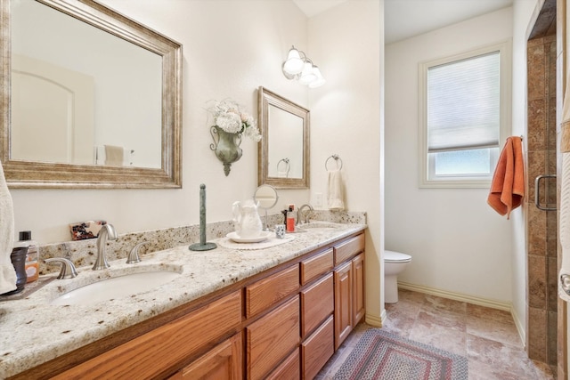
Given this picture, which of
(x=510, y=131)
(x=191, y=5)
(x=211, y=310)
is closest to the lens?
(x=211, y=310)

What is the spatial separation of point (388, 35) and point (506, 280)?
2729 millimetres

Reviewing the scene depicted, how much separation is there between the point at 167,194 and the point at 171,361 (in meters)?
0.81

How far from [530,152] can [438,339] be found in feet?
4.80

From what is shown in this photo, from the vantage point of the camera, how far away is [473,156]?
248 cm

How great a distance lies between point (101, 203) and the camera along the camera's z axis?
1.05 meters

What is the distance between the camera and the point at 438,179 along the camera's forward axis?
2.62 m

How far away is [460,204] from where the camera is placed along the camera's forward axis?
8.14 feet

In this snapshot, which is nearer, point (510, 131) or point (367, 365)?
point (367, 365)

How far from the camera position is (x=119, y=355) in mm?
583

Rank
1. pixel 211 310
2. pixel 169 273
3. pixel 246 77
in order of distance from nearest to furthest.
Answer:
pixel 211 310 → pixel 169 273 → pixel 246 77

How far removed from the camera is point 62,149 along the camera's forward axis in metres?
0.95

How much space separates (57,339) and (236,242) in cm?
89

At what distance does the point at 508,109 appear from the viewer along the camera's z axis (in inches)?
89.4

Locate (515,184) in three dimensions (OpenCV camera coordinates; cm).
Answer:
(170, -4, 183)

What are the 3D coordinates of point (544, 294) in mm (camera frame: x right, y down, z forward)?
(1664, 668, 1585)

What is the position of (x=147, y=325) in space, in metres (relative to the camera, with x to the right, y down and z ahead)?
(-0.36, 0.36, 0.65)

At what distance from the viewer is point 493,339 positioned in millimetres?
1838

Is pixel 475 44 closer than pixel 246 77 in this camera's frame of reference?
No

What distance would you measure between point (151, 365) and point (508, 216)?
269cm

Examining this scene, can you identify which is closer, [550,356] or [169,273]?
[169,273]

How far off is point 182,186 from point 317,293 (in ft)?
3.14

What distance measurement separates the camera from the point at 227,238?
1448 mm
